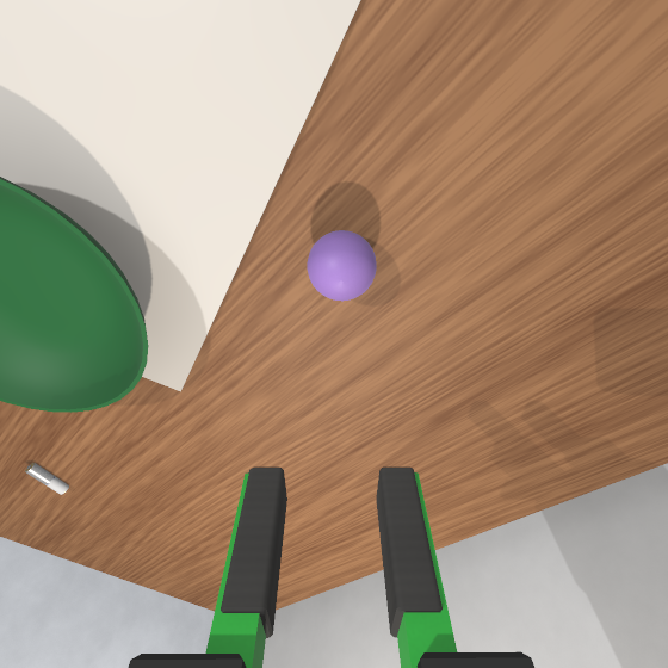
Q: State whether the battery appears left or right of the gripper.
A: Left
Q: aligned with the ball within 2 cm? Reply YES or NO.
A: YES
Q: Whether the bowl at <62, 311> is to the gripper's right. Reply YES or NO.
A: NO
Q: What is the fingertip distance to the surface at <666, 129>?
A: 23.5 cm
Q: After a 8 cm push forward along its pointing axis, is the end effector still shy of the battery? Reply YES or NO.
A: YES
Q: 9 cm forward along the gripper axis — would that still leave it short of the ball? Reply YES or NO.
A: YES
